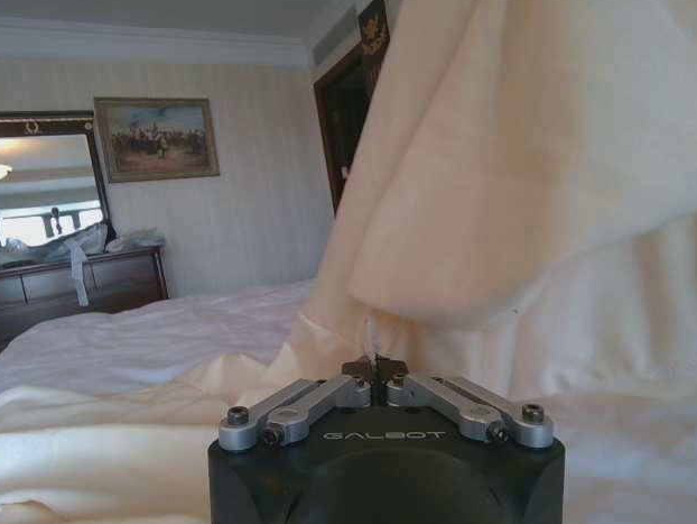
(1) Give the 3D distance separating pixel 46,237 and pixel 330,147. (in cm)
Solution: I get 227.9 centimetres.
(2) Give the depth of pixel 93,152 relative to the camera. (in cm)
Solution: I'd say 311.4 centimetres.
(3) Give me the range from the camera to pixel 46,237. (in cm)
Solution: 295.5 centimetres from the camera.
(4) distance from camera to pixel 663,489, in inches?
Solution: Maybe 8.9 inches.
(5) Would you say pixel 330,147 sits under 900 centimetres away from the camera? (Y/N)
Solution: Y
